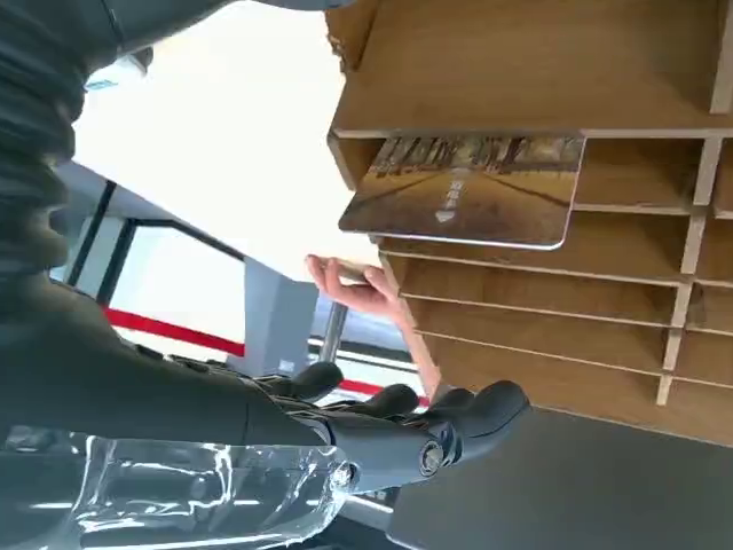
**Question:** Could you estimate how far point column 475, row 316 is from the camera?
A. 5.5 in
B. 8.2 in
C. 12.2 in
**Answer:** B

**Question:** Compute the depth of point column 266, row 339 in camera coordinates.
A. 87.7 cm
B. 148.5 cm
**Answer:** B

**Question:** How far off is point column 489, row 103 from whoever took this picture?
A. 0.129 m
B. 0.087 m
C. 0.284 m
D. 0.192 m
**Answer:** A

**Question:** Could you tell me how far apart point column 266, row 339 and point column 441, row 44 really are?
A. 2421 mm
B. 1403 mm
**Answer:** B

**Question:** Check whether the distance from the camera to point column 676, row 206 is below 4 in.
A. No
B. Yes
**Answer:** A

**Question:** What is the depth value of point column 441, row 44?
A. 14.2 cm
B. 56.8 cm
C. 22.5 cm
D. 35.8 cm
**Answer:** A

